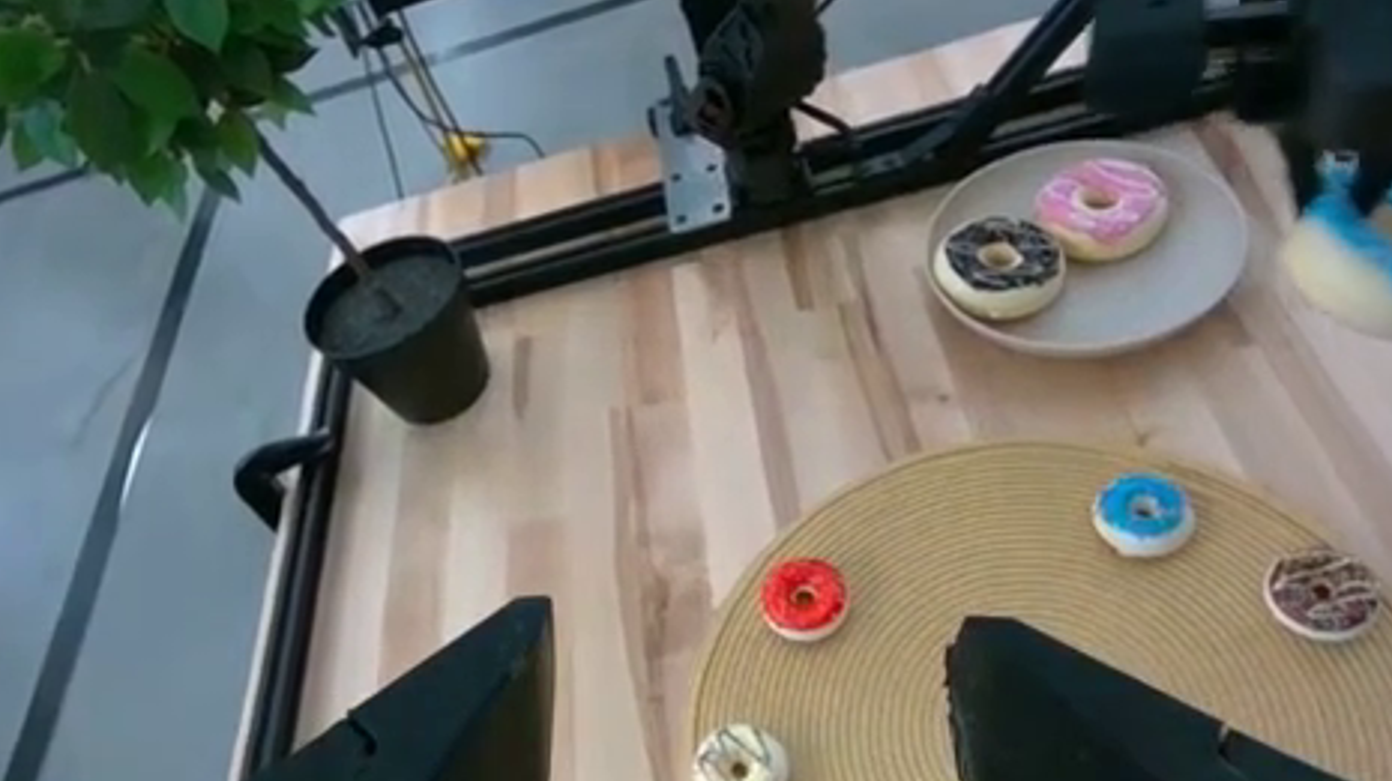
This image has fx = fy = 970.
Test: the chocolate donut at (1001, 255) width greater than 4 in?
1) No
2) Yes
1)
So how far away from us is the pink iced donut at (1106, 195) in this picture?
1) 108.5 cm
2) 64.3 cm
2)
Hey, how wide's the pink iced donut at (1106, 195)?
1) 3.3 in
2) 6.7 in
1)
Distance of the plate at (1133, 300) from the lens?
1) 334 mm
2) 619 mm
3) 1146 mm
2)
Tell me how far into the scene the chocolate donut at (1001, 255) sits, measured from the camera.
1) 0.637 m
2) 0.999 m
1)
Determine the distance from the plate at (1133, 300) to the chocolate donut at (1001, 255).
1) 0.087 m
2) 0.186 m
1)
